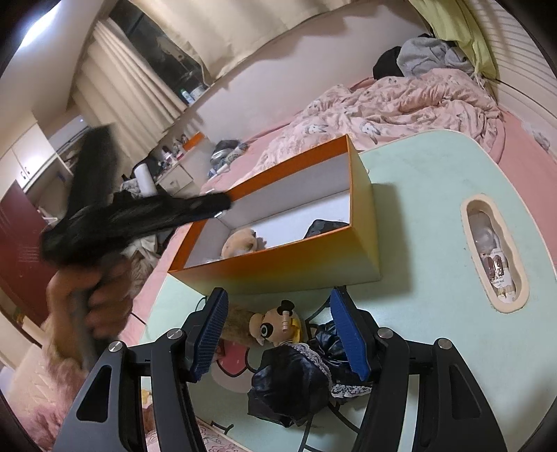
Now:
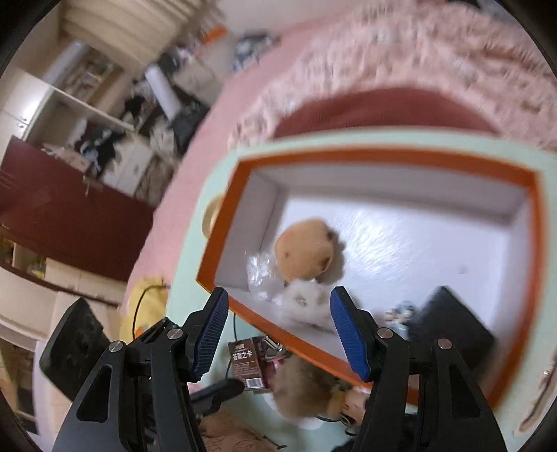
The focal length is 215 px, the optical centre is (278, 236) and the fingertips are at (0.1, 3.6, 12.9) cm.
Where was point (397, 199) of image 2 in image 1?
[296, 206]
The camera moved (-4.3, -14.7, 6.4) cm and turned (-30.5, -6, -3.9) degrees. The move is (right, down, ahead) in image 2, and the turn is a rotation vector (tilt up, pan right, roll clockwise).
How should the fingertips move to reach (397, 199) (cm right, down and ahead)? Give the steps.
In image 1: (296, 206)
Lens distortion: noticeable, but triangulation still works here
Without the rotation = (296, 206) rotated by (30.5, 6, 3.9) degrees = (335, 66)
Parallax in y = 66 - 199 = -133 px
Pixels from centre = 66 - 236 = -170 px
Depth = (focal length × move down - pixels from centre × move ahead) / parallax = (215 × (-14.7) - (-170) × 6.4) / (-133) = (-3160.5 - (-1088)) / (-133) = -2072.5 / (-133) = 15.6 cm
Right of the camera ≈ 9.8 cm
Down from the camera ≈ -3.0 cm
From the fingertips = (right, down, depth) - fingertips = (9.8, -3.0, 15.6) - (0.1, 3.6, 12.9) = (9.7, -6.6, 2.7) cm
Between the fingers? no
